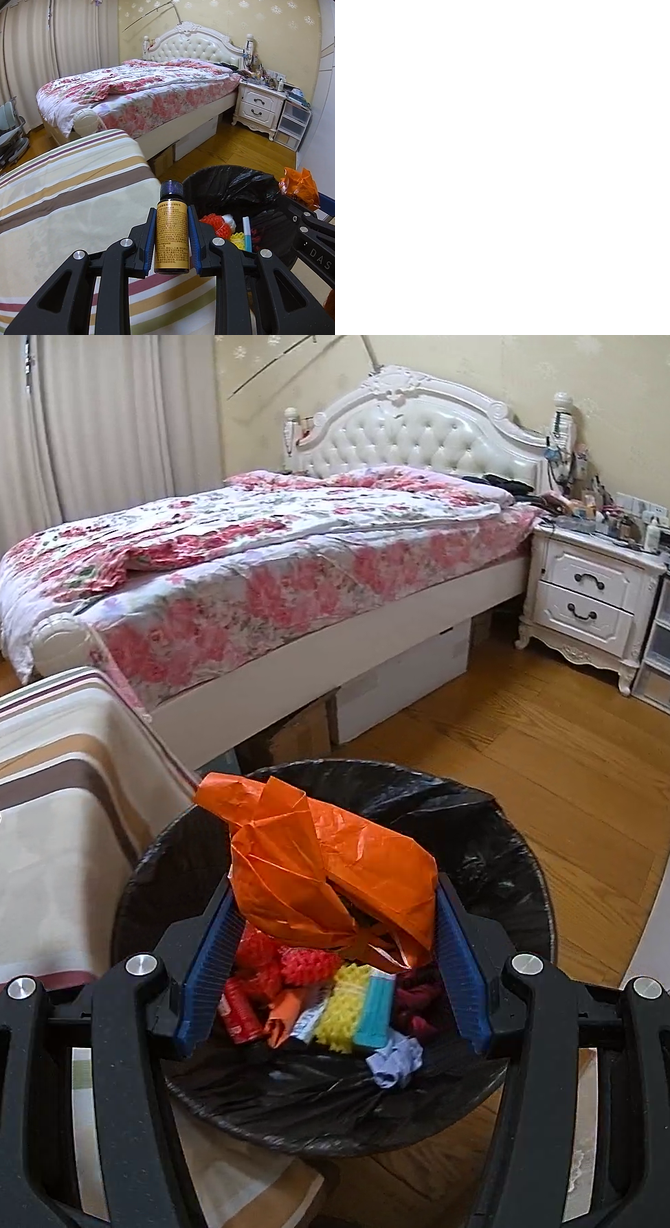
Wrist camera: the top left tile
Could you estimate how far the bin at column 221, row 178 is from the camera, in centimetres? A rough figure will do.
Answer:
Depth: 35 cm.
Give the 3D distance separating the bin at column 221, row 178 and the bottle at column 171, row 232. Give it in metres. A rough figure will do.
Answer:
Roughly 0.28 m.
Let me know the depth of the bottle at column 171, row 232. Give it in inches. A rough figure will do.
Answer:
The depth is 4 in.
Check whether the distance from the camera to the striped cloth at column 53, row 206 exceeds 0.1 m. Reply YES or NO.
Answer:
YES
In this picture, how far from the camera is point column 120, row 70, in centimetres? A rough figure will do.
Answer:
Maybe 178 cm.
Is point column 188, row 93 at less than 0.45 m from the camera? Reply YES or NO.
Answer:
NO
